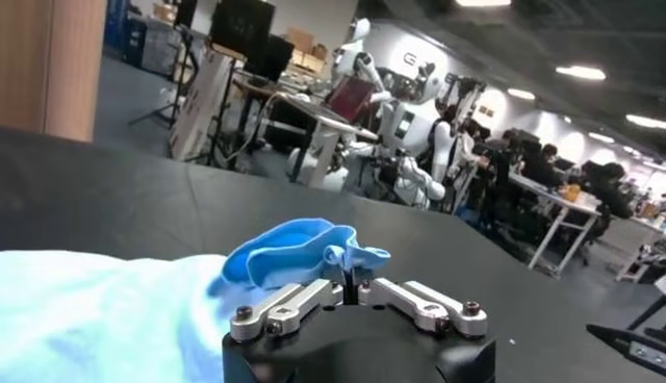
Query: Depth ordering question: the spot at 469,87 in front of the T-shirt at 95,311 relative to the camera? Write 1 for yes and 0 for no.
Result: 0
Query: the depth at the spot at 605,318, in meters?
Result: 3.106 meters
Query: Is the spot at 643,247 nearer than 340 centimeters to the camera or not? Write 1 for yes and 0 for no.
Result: 0
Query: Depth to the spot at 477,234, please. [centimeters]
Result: 81.4 centimeters
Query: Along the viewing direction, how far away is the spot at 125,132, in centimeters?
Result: 285.4 centimeters
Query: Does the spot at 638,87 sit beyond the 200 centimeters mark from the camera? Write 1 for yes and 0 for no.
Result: 1
